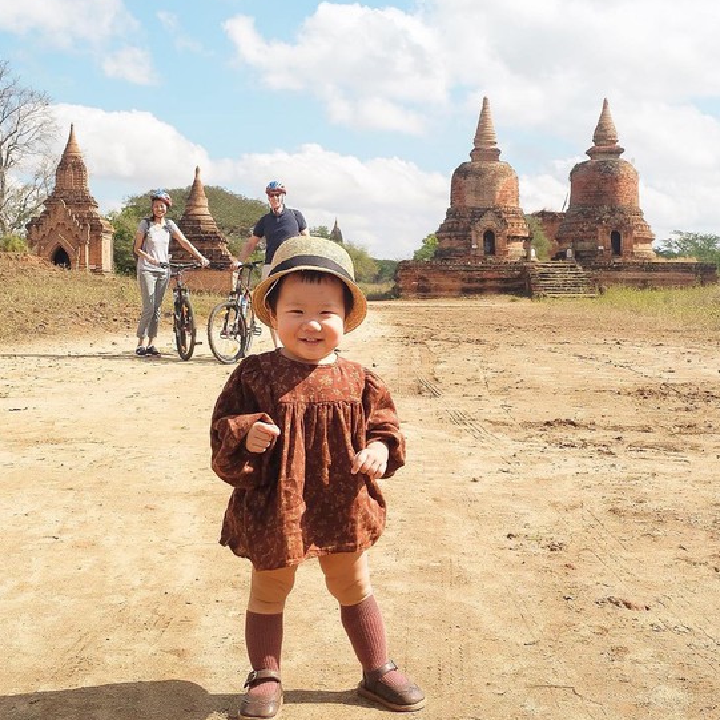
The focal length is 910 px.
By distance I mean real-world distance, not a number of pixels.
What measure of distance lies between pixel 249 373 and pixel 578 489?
2.59 meters

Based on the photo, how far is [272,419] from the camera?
2.48 metres

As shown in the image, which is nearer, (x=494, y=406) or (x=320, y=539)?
(x=320, y=539)

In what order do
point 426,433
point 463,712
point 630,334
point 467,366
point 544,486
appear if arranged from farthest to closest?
point 630,334
point 467,366
point 426,433
point 544,486
point 463,712

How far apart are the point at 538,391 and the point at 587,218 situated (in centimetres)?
3528

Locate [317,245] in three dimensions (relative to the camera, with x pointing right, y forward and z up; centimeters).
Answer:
(-12, 263, 33)

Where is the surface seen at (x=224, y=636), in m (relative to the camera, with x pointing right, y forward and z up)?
(-0.43, 2.89, -0.88)

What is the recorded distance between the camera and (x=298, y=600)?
319 cm

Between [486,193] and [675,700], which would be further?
[486,193]

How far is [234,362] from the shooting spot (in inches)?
397

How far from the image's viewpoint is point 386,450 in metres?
2.54

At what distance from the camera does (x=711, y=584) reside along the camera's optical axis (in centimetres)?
331

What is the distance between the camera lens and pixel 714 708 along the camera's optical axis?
2.43m

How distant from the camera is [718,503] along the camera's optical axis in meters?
4.34

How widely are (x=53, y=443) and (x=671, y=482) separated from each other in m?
3.49

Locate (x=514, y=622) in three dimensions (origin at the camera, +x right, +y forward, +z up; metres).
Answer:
(0.50, 3.00, -0.86)

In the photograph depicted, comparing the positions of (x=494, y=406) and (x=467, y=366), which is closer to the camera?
(x=494, y=406)

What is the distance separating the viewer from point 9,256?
22378mm

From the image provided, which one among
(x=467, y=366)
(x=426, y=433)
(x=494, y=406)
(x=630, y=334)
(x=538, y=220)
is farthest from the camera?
(x=538, y=220)

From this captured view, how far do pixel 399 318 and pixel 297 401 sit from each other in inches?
752

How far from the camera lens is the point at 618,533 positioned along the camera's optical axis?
3908 mm

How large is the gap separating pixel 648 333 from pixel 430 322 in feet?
17.7

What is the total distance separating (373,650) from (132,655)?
0.75m
